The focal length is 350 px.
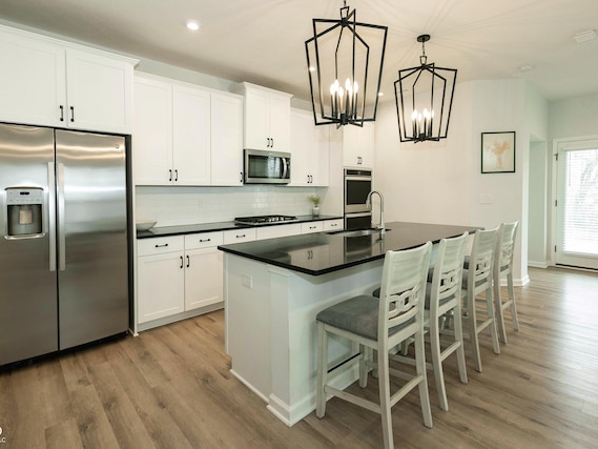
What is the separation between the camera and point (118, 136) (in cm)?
303

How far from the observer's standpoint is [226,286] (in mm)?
2476

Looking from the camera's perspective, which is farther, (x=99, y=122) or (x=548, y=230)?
(x=548, y=230)

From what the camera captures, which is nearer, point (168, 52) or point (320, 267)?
point (320, 267)

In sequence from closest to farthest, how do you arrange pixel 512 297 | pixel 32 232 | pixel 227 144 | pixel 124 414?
1. pixel 124 414
2. pixel 32 232
3. pixel 512 297
4. pixel 227 144

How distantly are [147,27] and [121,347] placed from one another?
276 centimetres

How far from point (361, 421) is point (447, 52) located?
11.6 ft

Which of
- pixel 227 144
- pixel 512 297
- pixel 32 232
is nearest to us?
pixel 32 232

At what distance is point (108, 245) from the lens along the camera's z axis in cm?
297

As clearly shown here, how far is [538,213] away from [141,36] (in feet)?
20.6

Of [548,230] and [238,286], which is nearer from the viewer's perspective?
[238,286]

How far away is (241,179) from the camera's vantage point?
4.26 m

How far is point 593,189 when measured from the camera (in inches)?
215

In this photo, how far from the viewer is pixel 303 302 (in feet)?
6.69

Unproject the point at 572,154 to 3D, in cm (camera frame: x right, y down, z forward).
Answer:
(444, -114, 564)

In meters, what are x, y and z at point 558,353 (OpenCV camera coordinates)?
(2.08, 1.03, 2.78)

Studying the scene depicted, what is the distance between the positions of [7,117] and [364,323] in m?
2.80

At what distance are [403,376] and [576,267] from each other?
5.49m

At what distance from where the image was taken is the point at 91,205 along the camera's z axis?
2849 millimetres

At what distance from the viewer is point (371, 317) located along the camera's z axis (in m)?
1.87

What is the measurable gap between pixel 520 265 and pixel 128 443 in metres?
4.87

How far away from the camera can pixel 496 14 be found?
2.82 metres

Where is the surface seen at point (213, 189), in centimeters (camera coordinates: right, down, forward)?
(-106, -43, 438)
